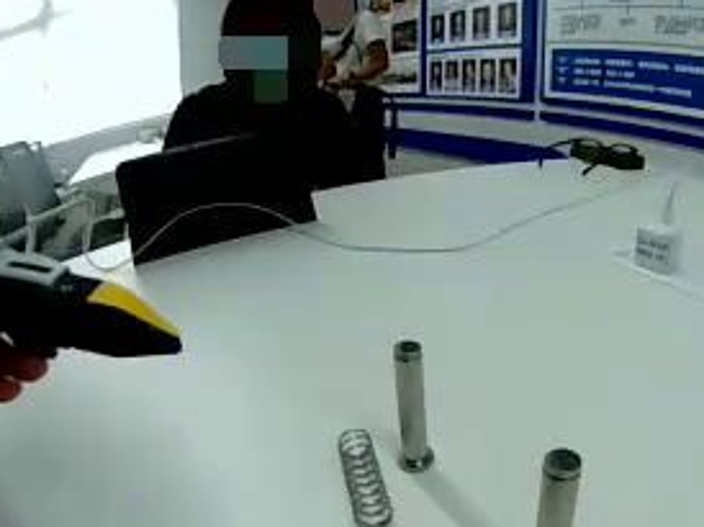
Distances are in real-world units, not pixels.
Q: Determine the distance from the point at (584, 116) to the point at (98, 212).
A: Roughly 232.5 cm
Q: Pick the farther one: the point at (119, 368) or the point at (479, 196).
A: The point at (479, 196)
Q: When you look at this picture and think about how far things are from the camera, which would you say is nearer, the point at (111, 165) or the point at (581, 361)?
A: The point at (581, 361)
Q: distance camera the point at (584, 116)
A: Roughly 258.9 cm
